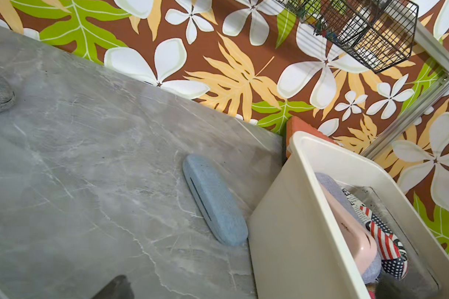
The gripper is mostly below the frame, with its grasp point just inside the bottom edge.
How far apart are the fingertips and the blue case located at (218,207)? Measure in centimeters. Roughly is fine. Answer in a sentence.
The separation between the fingertips and the blue case measures 28 centimeters.
